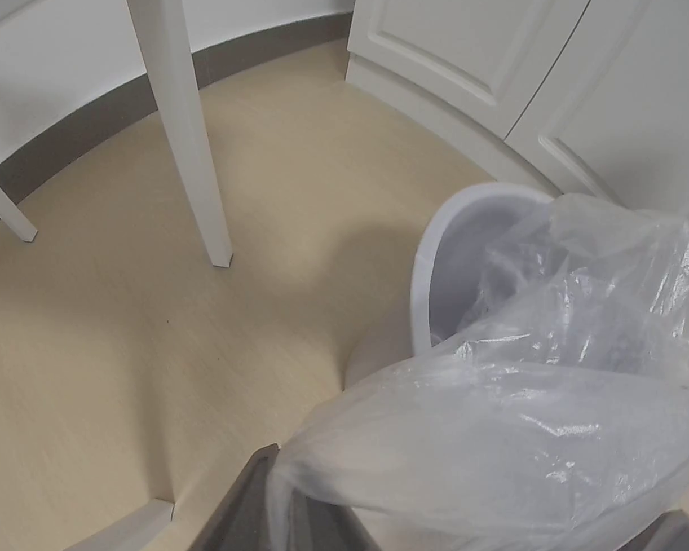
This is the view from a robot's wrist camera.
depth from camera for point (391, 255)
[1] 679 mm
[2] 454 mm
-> [2] 454 mm
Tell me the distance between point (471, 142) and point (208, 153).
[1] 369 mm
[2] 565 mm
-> [2] 565 mm
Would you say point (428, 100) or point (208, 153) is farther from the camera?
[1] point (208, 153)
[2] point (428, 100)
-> [2] point (428, 100)
